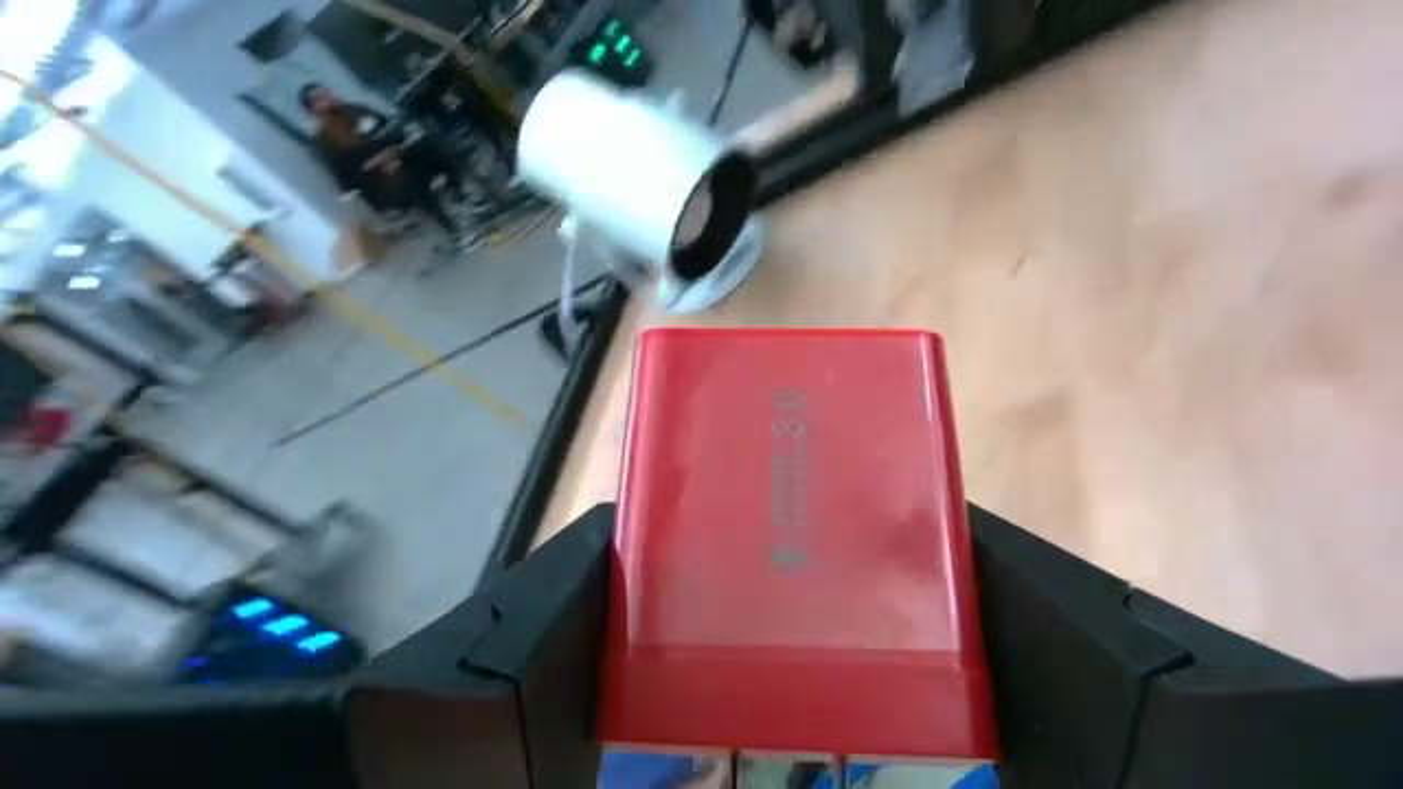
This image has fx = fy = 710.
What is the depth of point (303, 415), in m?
4.39
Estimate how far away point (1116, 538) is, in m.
0.26
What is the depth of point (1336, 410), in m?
0.24
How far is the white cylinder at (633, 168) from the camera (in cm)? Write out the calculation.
Physical size ≈ 9.5 cm
Endpoints: (598, 229), (667, 110)
Apparent size = √((667 − 598)² + (229 − 110)²) = 138 px
Distance = focal length × physical size / apparent size = 710 × 9.5 / 138 = 48.9 cm
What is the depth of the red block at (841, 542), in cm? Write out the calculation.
Physical size ≈ 4.4 cm
Endpoints: (617, 536), (970, 546)
Apparent size = √((970 − 617)² + (546 − 536)²) = 353 px
Distance = focal length × physical size / apparent size = 710 × 4.4 / 353 = 8.8 cm
